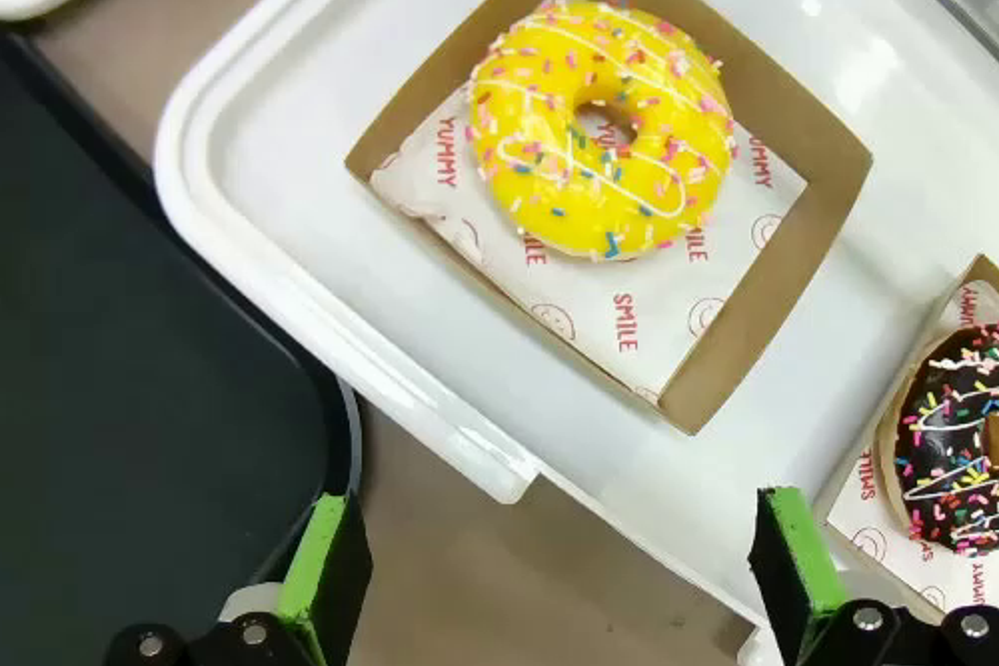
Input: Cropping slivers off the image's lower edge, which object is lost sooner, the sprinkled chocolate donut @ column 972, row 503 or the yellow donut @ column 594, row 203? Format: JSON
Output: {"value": "the sprinkled chocolate donut"}
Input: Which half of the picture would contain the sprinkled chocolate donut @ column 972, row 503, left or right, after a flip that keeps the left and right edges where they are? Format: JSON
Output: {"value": "right"}
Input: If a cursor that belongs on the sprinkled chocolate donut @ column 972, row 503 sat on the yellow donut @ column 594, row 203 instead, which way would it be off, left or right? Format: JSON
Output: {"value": "left"}
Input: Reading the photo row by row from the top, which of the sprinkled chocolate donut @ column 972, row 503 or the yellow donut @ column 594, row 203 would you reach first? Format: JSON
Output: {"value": "the yellow donut"}
